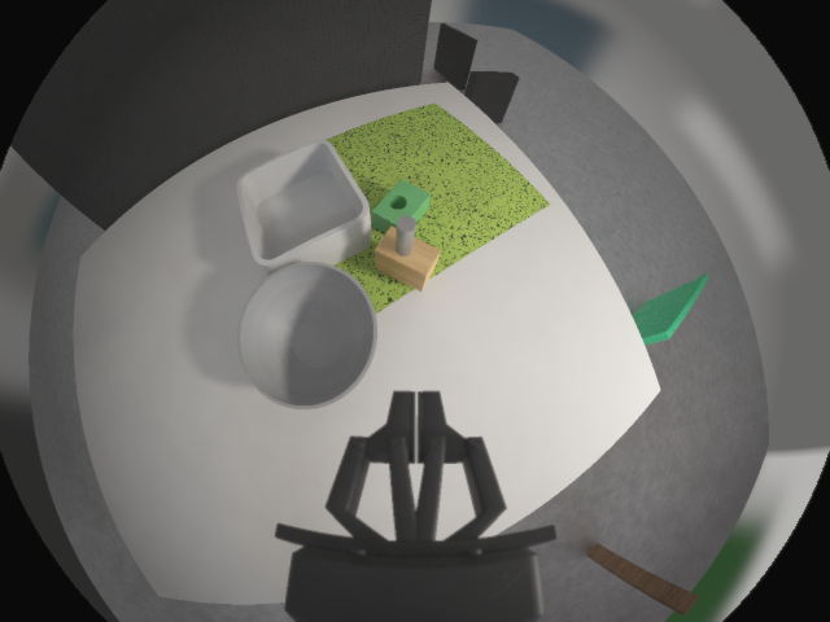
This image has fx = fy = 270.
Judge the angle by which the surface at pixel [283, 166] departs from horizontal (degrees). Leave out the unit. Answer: 90
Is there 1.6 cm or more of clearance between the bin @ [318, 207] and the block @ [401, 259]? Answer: yes
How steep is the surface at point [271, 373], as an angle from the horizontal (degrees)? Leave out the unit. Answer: 55
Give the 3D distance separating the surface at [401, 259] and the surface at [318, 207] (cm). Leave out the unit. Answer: 16.8
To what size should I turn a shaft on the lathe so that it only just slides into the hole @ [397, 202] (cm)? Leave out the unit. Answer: 2.4
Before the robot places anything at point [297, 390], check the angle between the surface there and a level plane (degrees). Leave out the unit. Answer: 55
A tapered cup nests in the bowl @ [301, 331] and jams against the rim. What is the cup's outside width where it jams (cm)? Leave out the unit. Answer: 14.3
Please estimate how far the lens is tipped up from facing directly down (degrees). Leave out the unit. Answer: 17
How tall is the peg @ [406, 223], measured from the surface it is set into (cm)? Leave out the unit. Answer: 5.1
